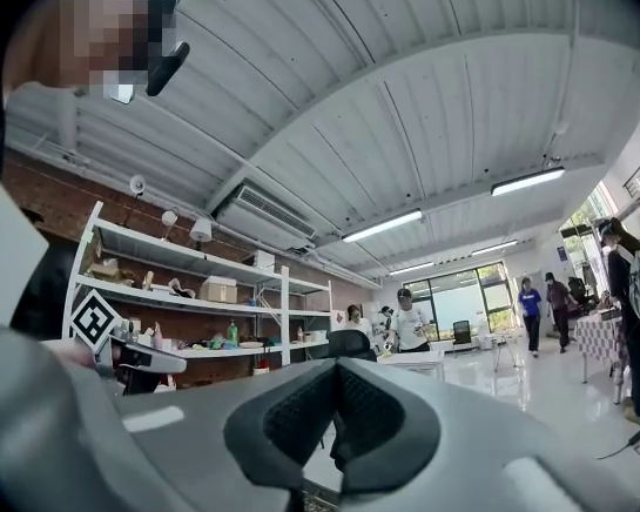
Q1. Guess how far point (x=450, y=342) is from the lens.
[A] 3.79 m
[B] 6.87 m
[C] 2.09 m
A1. A

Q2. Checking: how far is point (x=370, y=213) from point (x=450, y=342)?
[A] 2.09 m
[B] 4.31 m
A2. B

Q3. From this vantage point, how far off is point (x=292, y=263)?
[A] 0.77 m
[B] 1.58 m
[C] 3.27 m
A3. C

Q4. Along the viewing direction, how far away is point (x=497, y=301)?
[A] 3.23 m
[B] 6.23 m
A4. A

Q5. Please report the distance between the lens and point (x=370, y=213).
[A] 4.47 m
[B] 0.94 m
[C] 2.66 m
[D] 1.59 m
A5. C

